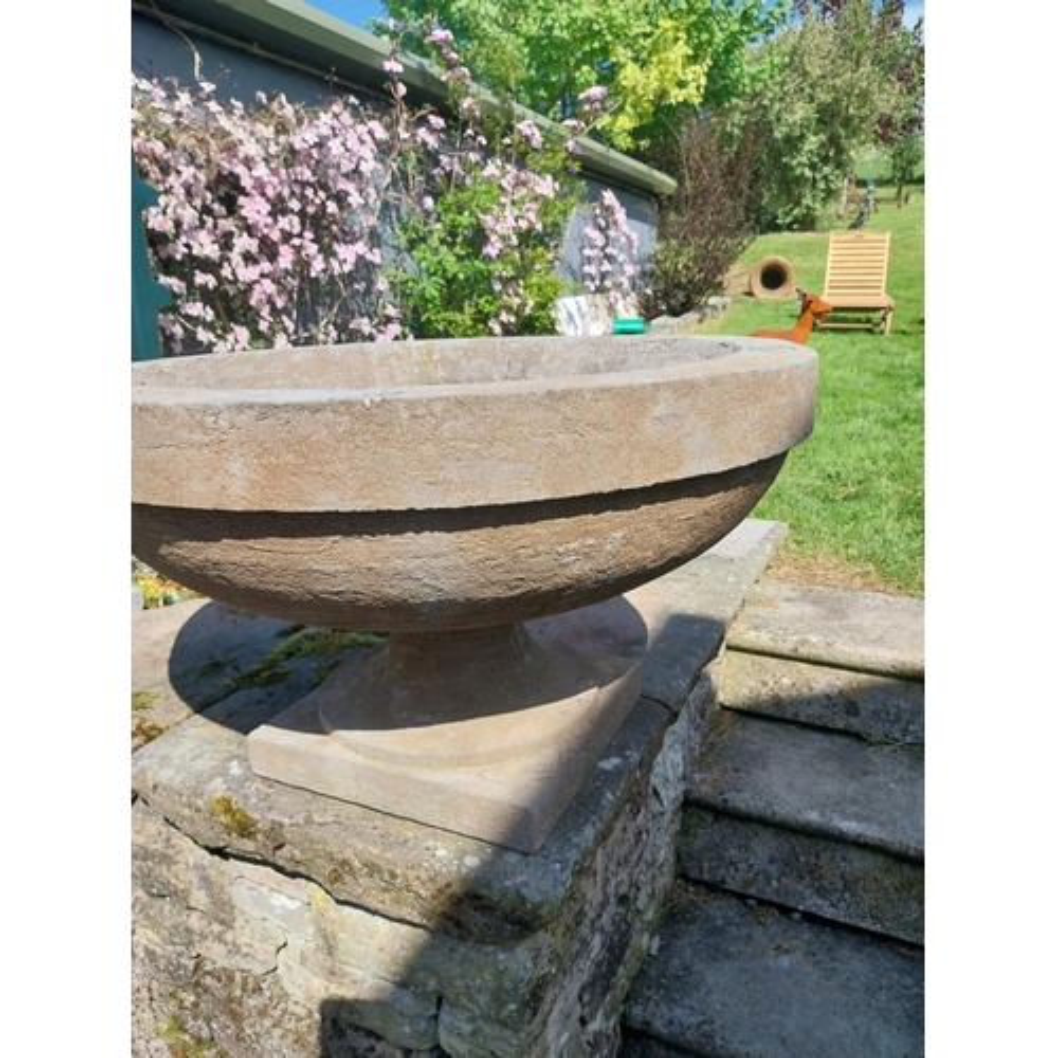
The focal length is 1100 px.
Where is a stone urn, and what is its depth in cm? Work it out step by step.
Pixel: (455, 538)
Opposite edges: (138, 557), (805, 436)
Apparent span = sqrt((805 - 138)^2 + (557 - 436)^2) = 678 px
True span: about 75.9 cm
Distance = focal length * true span / apparent span = 1100 * 75.9 / 678 = 123.1 cm
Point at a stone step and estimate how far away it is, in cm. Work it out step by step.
Pixel: (811, 783)
Opposite edges: (697, 754), (921, 809)
Apparent span = sqrt((921 - 697)^2 + (809 - 754)^2) = 231 px
True span: about 35.1 cm
Distance = focal length * true span / apparent span = 1100 * 35.1 / 231 = 167.1 cm
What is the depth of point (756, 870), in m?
1.63
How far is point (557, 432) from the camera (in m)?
1.16
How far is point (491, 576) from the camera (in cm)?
121.7
